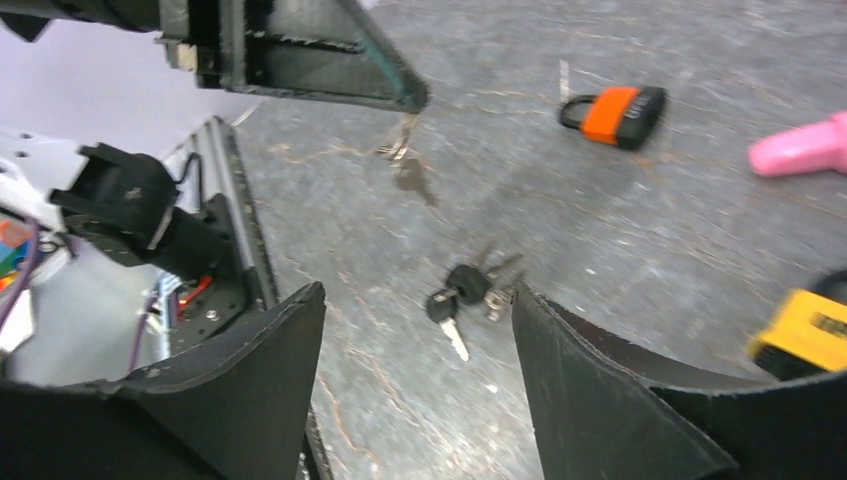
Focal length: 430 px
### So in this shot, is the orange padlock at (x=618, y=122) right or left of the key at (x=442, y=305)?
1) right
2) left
1

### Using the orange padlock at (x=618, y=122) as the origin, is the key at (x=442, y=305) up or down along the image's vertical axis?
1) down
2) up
1

